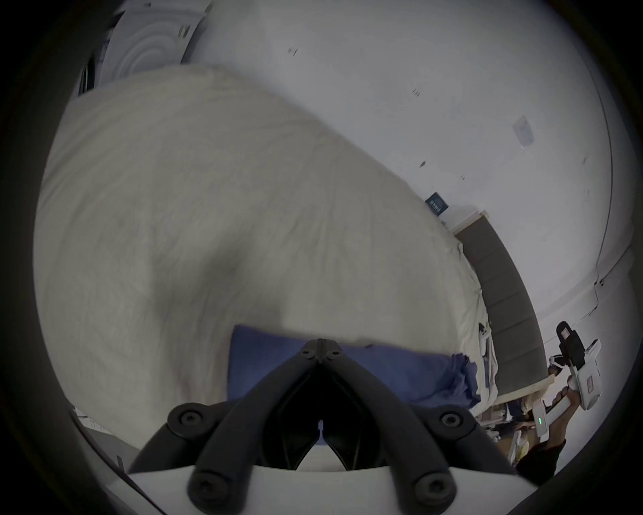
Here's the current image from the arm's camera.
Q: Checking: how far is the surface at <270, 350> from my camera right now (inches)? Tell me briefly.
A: Estimated at 6.7 inches.
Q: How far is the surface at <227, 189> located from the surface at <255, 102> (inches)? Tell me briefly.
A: Around 19.7 inches, point to point.
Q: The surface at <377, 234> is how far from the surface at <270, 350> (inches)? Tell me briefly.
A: Around 13.9 inches, point to point.
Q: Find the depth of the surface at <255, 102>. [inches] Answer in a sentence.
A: It's 18.9 inches away.
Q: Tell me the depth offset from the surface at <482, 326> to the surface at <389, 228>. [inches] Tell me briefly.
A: Estimated -6.3 inches.
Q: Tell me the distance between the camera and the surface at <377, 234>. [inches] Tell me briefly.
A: Depth: 17.1 inches.
